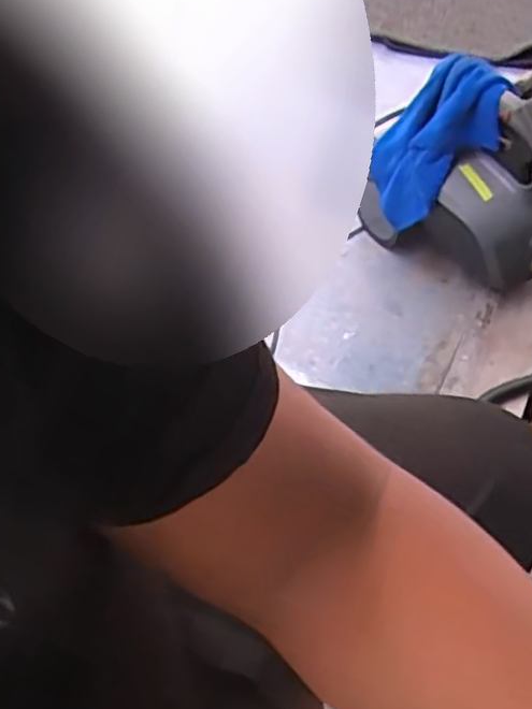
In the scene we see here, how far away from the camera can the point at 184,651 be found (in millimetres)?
444

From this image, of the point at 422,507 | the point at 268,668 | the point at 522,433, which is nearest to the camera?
the point at 422,507

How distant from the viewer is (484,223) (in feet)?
4.00

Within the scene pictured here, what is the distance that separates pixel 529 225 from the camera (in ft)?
3.93

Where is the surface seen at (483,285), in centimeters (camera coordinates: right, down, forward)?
(38.7, -12.4, 132.0)

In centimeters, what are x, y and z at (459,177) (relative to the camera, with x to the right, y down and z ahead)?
(32.0, -29.2, 122.4)

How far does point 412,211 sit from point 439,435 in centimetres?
72.9

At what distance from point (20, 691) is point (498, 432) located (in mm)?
379

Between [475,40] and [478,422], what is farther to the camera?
[475,40]

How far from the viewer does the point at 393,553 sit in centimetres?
32.8

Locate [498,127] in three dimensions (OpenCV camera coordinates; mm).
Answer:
(367, -360, 1167)

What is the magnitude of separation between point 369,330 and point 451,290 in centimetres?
17.1

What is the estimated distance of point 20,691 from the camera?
0.41 metres

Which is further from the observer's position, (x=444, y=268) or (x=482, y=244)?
(x=444, y=268)

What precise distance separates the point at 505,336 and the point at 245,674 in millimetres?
938

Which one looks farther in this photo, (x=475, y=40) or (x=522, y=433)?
(x=475, y=40)

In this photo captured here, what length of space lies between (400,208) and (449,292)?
0.18m

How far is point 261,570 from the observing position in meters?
0.32

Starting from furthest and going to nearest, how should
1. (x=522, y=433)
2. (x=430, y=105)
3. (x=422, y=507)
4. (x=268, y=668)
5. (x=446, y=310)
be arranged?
(x=446, y=310), (x=430, y=105), (x=522, y=433), (x=268, y=668), (x=422, y=507)

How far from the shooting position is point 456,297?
1343 millimetres

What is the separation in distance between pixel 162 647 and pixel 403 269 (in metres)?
1.07

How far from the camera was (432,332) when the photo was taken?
1297mm

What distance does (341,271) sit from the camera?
1.43 metres
